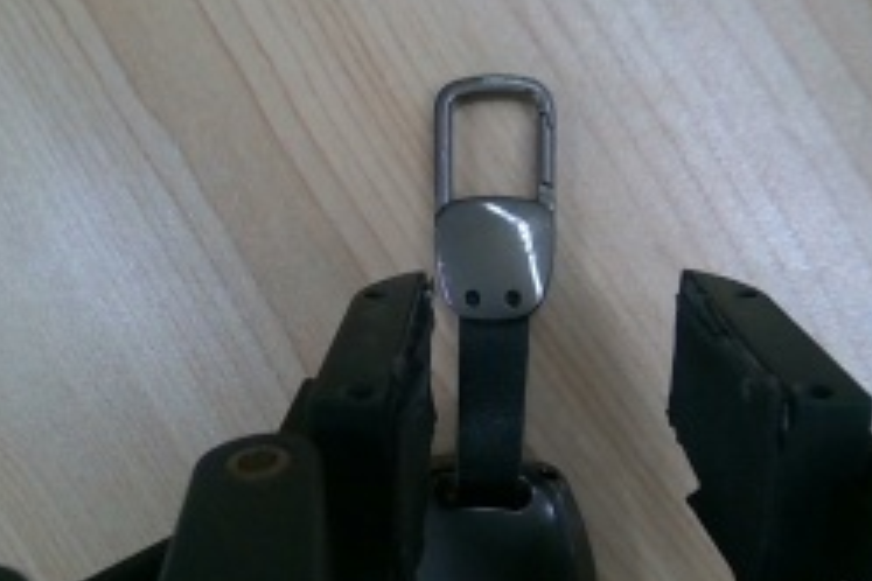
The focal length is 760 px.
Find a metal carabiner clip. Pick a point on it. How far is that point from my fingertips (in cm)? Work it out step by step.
Where the fingertips would meet: at (549, 334), depth ≈ 11.2 cm
Metal carabiner clip: at (492, 229), depth ≈ 13.0 cm
Ahead = object depth − fingertip depth = 13.0 − 11.2 = 1.8 cm
Right of the fingertips ≈ -0.8 cm
Down from the fingertips ≈ -1.7 cm
Total distance = √(ahead² + right² + down²) = √(1.8² + (-0.8)² + (-1.7)²) = 2.6 cm
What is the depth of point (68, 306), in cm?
14.3
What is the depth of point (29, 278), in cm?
14.3
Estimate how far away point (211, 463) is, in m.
0.069
